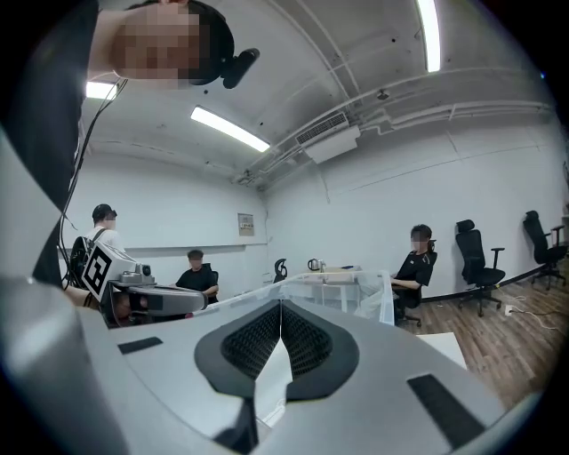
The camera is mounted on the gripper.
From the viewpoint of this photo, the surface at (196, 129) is 169 cm away.
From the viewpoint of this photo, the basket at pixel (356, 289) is 52 cm away.
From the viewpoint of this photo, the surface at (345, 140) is 190 cm away.
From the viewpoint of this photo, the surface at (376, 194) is 203 cm away.
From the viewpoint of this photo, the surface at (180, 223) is 213 cm away.
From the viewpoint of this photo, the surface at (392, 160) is 180 cm away.
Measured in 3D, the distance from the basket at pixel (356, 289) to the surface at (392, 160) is 254 cm.
